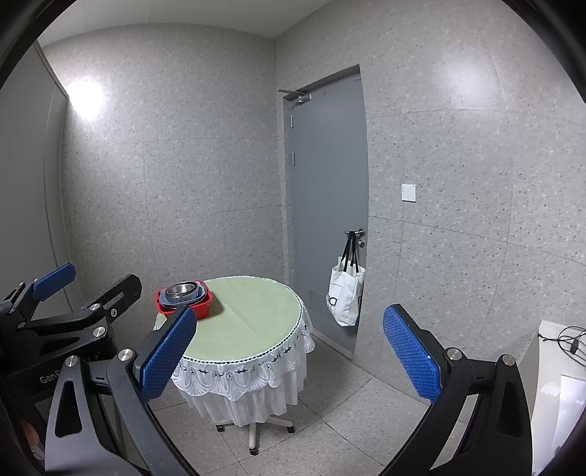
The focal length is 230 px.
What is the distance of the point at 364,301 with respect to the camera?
1492 millimetres

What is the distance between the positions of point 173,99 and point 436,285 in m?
2.13

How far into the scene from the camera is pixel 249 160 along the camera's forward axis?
178.9cm

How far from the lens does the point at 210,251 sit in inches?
69.22

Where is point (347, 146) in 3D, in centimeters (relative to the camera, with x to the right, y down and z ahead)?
(38.8, -65.9, 141.0)

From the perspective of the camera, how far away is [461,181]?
0.83 meters

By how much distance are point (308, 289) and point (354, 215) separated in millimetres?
908

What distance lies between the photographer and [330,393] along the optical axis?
4.425 feet

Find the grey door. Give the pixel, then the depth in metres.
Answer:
(326,175), 1.642 metres

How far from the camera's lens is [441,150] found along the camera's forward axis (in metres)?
0.88

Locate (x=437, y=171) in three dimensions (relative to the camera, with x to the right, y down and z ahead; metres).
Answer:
(0.739, -0.363, 0.924)

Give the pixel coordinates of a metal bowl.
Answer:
(180, 289)

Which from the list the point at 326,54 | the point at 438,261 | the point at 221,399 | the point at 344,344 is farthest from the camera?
the point at 344,344

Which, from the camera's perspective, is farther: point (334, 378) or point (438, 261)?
point (334, 378)

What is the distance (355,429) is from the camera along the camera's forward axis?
1025mm

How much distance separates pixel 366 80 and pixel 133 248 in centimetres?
195.6

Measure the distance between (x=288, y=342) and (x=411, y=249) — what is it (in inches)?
33.55

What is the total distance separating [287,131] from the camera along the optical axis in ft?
6.08

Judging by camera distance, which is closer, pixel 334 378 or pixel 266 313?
pixel 266 313
